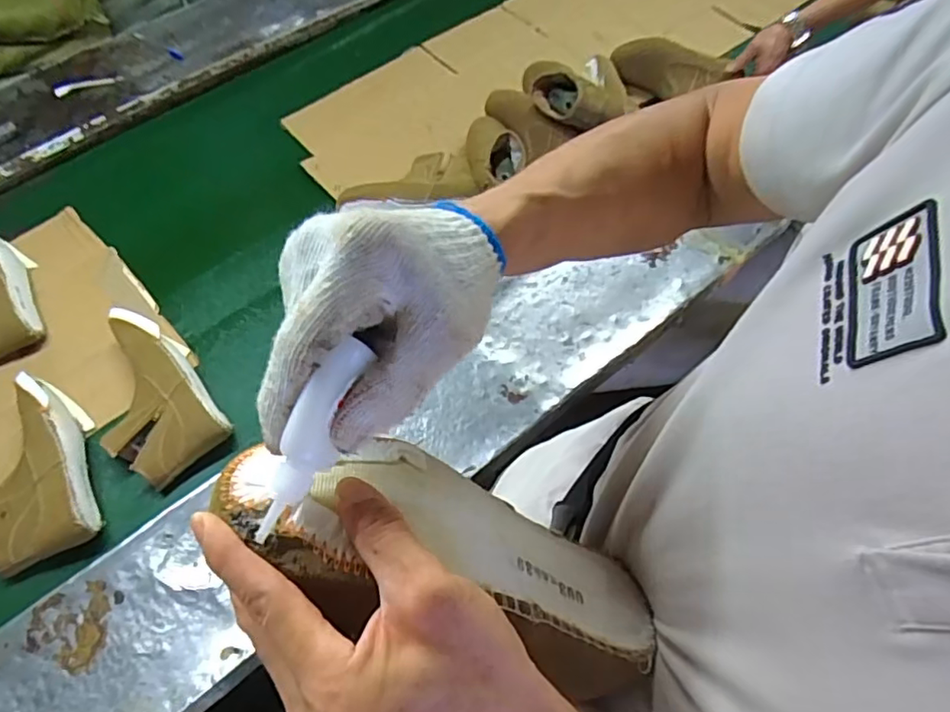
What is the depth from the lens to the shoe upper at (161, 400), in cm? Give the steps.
Edges: (155, 322), (155, 490)
Real size across the line of sight ≈ 25.6 cm
Apparent size = 490 − 322 = 168 px
Focal length ≈ 600 px
Depth = focal length × real size ÷ apparent size = 600 × 25.6 ÷ 168 = 91.4 cm
